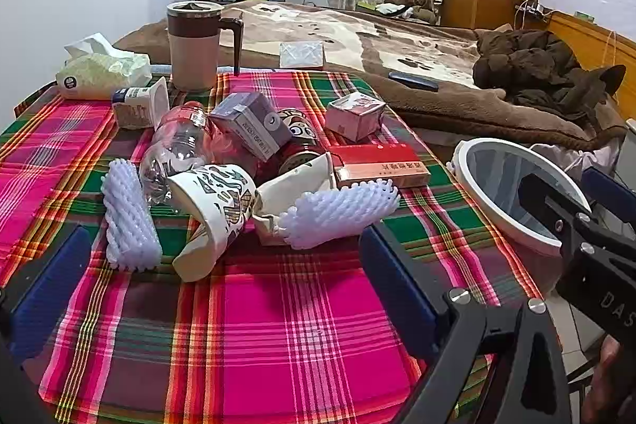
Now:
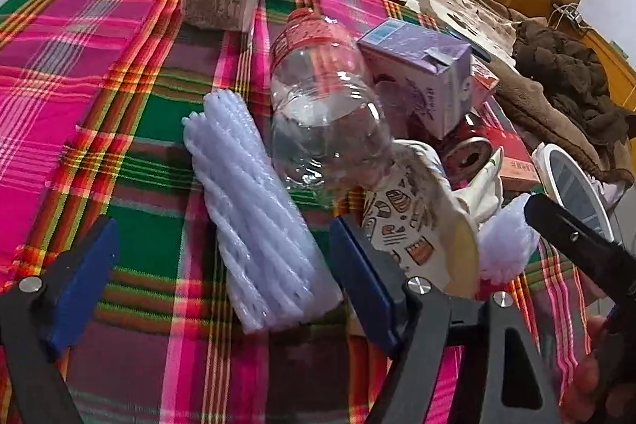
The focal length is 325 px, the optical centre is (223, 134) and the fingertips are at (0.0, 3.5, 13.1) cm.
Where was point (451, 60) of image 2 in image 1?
[243, 108]
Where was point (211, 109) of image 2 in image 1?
[111, 169]
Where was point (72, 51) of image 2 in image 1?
[52, 152]
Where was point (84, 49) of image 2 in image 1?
[58, 150]
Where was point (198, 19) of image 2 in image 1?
[127, 123]
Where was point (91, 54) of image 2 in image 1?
[62, 153]
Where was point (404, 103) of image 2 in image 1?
[234, 143]
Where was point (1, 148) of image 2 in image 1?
[11, 203]
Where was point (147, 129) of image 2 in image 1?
[88, 187]
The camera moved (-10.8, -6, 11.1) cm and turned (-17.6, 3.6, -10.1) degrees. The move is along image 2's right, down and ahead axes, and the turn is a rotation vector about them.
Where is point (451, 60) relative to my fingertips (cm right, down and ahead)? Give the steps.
Same point in image 1: (243, 108)
Lens distortion: too large to triangulate
Depth ≈ 13.8 cm
Right of the camera ≈ 12.1 cm
Down from the camera ≈ -3.9 cm
Offset = (right, down, depth) - fingertips = (12.1, -3.9, 13.8) - (0.0, 3.5, 13.1) = (12.1, -7.4, 0.7) cm
Would the fingertips close on that exact spot? no
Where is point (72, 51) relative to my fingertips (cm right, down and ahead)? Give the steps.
Same point in image 1: (52, 152)
Lens distortion: too large to triangulate
Depth ≈ 20.7 cm
Right of the camera ≈ -10.7 cm
Down from the camera ≈ -5.9 cm
Offset = (right, down, depth) - fingertips = (-10.7, -5.9, 20.7) - (0.0, 3.5, 13.1) = (-10.7, -9.4, 7.6) cm
Would the fingertips close on that exact spot? no
